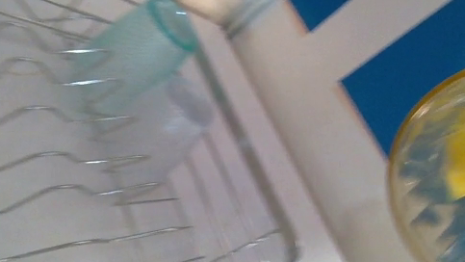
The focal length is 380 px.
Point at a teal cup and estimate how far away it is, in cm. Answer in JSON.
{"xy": [139, 48], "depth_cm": 30.9}
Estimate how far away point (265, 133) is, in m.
0.65
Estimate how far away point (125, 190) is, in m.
0.35
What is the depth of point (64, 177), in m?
0.31
